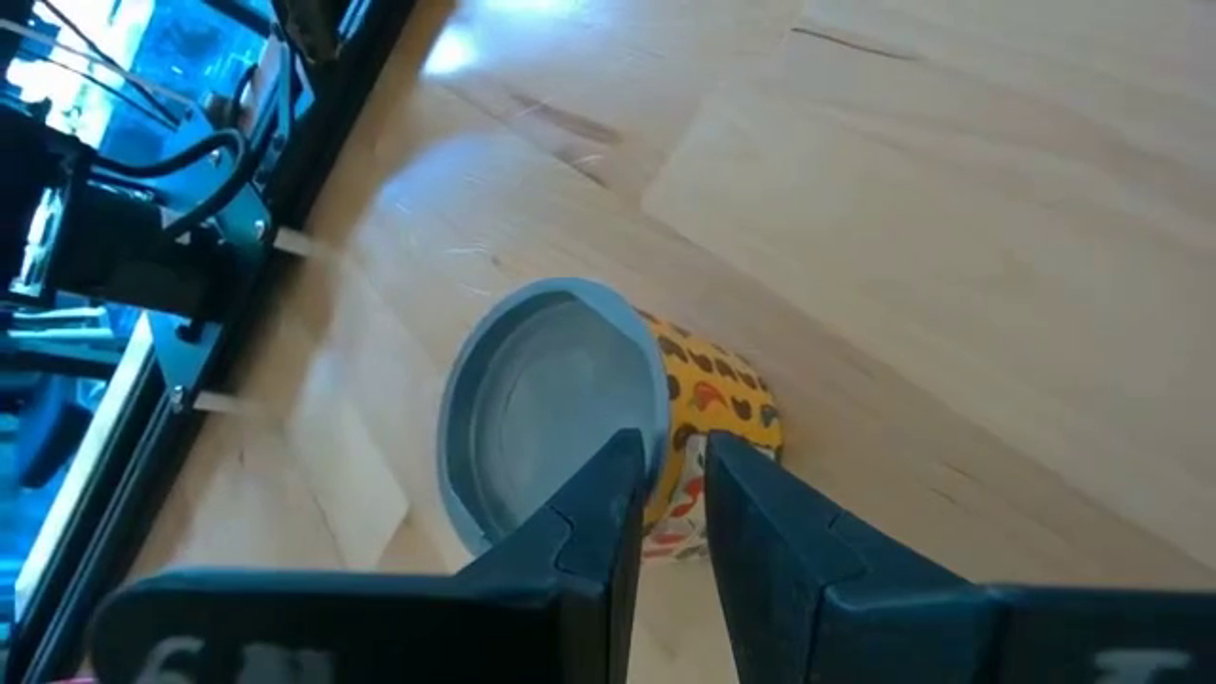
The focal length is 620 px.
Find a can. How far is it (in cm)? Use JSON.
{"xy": [576, 369], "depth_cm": 13.4}
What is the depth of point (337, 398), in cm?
29.6
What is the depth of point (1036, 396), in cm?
12.5
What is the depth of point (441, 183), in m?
0.28
